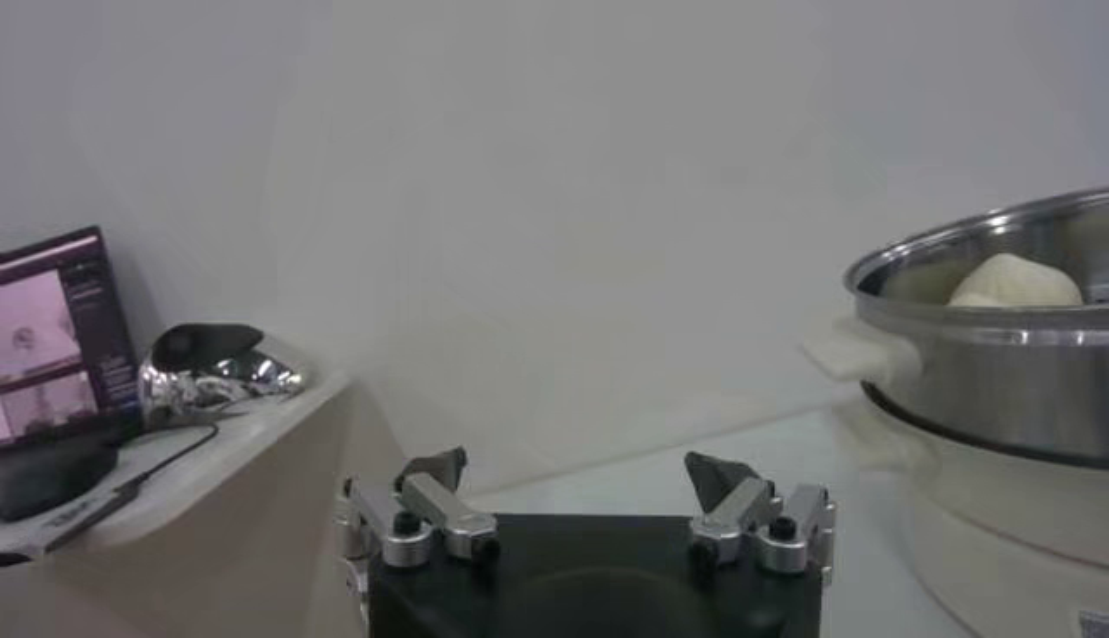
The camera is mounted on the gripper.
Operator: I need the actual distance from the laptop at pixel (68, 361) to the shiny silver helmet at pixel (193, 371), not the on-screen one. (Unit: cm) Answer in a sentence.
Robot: I get 20.2 centimeters.
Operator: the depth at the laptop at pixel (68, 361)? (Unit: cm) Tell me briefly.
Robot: 69.6 centimeters, roughly.
